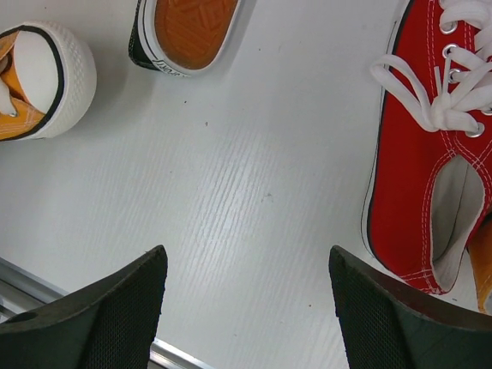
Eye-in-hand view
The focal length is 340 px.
In the pointing direction, the distance still to close between the jaws and the orange shoe at 35,68 is 0.154 metres.
Right now, the red shoe at 451,128 is 0.149 metres from the gripper tips.
The orange shoe at 35,68 is positioned to the gripper's left.
